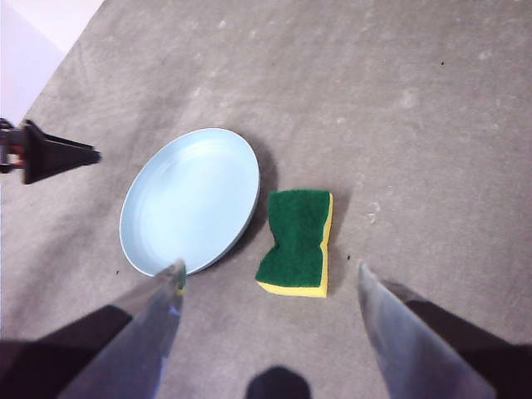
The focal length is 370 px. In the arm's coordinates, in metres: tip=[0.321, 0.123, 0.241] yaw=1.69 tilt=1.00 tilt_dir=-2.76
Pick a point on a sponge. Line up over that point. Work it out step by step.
Sponge: at (293, 269)
Going straight down, the gripper lands at: (374, 370)
Error right in the image ~ -0.057 m
Error up in the image ~ 0.082 m
Image right, in the arm's axes = (cos(yaw), sin(yaw)) = (cos(1.69), sin(1.69)) = (-0.119, 0.993)
Image up, in the arm's axes = (-sin(yaw), cos(yaw)) = (-0.993, -0.119)
Move = error right * image right + error up * image up = -0.057 * (-0.119, 0.993) + 0.082 * (-0.993, -0.119) = (-0.075, -0.066) m
Goal = tip + move = (0.321, 0.123) + (-0.075, -0.066) = (0.246, 0.057) m
Distance to move = sqrt((-0.075)**2 + (-0.066)**2) = 0.100 m
Lined up before the move (within 0.02 m)? 0.100 >= 0.02, so no
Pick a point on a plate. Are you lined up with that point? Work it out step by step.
Plate: at (191, 199)
Going straight down, the gripper lands at: (374, 370)
Error right in the image ~ -0.197 m
Error up in the image ~ 0.206 m
Image right, in the arm's axes = (cos(yaw), sin(yaw)) = (cos(1.69), sin(1.69)) = (-0.119, 0.993)
Image up, in the arm's axes = (-sin(yaw), cos(yaw)) = (-0.993, -0.119)
Move = error right * image right + error up * image up = -0.197 * (-0.119, 0.993) + 0.206 * (-0.993, -0.119) = (-0.181, -0.220) m
Goal = tip + move = (0.321, 0.123) + (-0.181, -0.220) = (0.140, -0.097) m
Distance to move = sqrt((-0.181)**2 + (-0.220)**2) = 0.285 m
Lined up (within 0.02 m)? 0.285 >= 0.02, so no
